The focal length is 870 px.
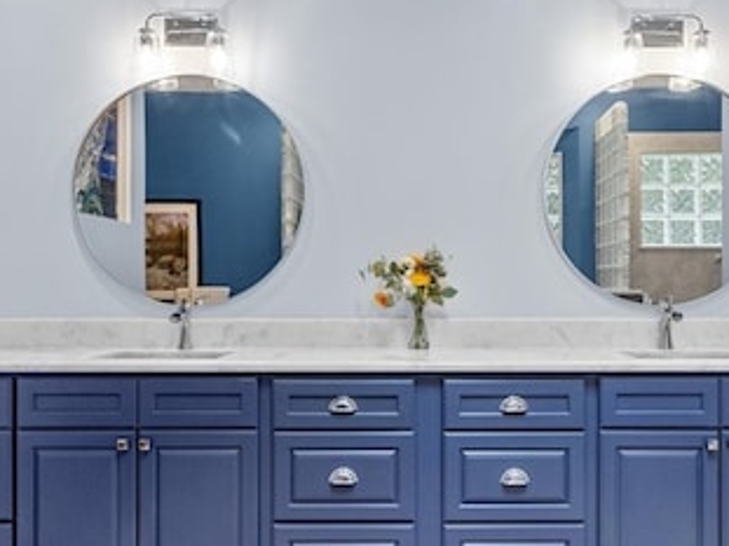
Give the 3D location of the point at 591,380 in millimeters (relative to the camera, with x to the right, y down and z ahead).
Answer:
(677, 320, 2516)

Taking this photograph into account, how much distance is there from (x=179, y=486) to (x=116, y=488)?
18 cm

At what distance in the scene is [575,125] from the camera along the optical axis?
3106 millimetres

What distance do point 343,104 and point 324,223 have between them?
43 cm

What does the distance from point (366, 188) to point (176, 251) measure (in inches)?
28.3

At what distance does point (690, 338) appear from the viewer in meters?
3.03

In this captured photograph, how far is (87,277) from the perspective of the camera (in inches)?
126

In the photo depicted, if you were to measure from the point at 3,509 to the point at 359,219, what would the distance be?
1473 millimetres

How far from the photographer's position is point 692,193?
3.09 m

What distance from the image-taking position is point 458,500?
251 cm

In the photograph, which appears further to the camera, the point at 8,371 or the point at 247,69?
the point at 247,69

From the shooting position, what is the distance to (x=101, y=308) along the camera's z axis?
10.4 feet

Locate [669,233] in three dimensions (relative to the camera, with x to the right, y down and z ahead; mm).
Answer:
(1107, -144, 3080)

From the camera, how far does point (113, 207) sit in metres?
3.22

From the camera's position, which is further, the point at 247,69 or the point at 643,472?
the point at 247,69

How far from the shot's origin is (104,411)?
8.48 feet

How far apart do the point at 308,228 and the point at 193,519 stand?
43.4 inches

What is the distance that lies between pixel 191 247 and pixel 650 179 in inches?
66.3

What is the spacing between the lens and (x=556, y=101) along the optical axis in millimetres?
3117

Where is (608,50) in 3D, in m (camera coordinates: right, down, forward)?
(0.89, -0.80, 3.12)
